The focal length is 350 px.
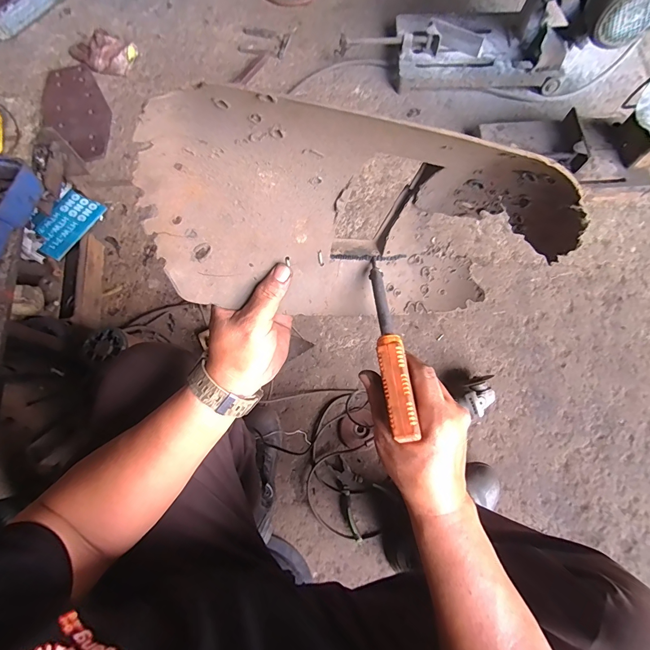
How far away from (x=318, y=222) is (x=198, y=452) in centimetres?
24.9

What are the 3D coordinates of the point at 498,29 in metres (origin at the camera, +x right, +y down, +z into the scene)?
(0.568, -0.968, 1.161)

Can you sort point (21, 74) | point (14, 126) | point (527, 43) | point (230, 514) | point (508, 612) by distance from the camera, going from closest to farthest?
point (508, 612), point (230, 514), point (14, 126), point (527, 43), point (21, 74)

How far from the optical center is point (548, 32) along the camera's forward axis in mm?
1038

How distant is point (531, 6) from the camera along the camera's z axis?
42.13 inches

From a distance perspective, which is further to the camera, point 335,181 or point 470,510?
point 470,510

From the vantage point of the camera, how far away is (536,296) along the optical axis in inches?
36.57

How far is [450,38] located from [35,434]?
1.614 metres

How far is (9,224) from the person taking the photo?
626mm

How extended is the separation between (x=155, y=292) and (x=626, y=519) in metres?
1.228

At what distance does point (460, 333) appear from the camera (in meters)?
0.908

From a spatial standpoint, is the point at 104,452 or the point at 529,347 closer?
the point at 104,452

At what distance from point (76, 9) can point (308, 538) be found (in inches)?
77.58

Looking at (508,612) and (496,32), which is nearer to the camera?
(508,612)

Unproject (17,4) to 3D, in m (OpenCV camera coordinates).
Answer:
(-1.075, -1.122, 1.238)

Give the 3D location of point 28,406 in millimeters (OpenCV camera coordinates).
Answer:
(-711, 196, 848)

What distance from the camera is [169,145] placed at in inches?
8.72

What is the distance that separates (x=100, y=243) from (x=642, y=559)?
1.473 m

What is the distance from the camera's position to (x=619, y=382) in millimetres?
853

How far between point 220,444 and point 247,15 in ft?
5.072

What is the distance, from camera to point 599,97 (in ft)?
3.769

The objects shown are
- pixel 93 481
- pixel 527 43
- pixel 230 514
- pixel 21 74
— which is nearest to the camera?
pixel 93 481

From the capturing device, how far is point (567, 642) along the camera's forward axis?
0.292 m
